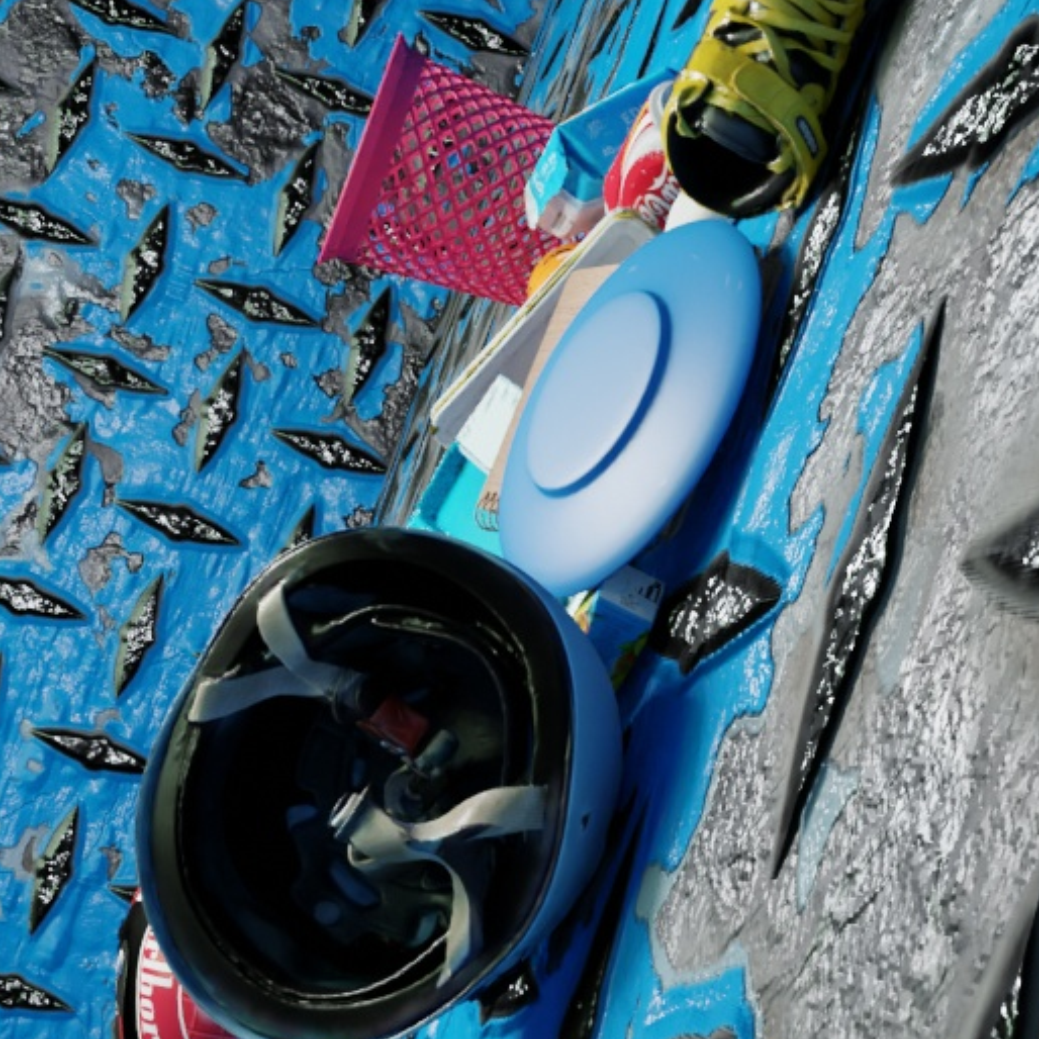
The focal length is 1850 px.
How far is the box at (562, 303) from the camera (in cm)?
124.8
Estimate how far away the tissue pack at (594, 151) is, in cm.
132.5
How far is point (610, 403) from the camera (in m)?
1.025
